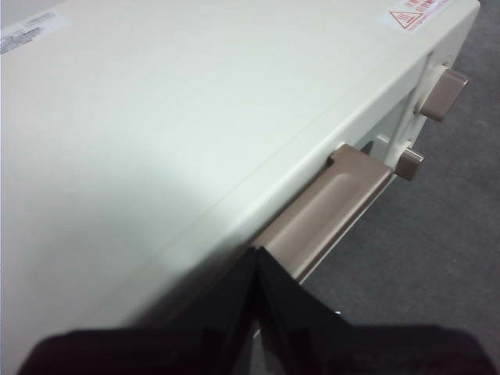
**Give the lateral move that would center the gripper on the tan bar handle.
A) right: 3.0 cm
B) left: 3.0 cm**
A

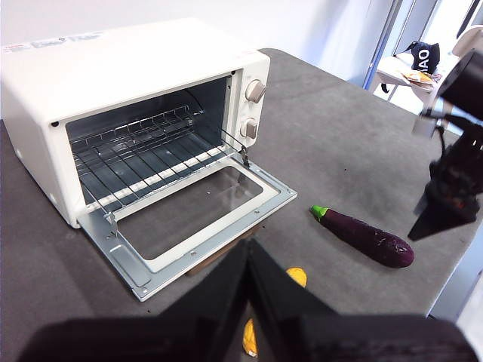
**Give the lateral move that would center the gripper on the eggplant.
A) right: 18.3 cm
B) left: 18.3 cm**
A

